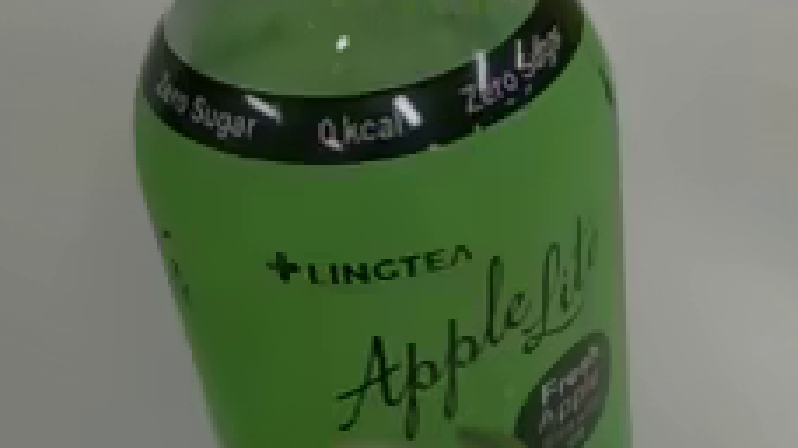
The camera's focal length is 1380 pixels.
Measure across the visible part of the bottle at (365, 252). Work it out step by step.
Real span ≈ 5.8 cm
Endpoints: (167, 264), (621, 238)
Apparent span = √((621 − 167)² + (264 − 238)²) = 455 px
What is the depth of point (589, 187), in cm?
17.1
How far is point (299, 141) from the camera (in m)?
0.153
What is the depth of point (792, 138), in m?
0.415
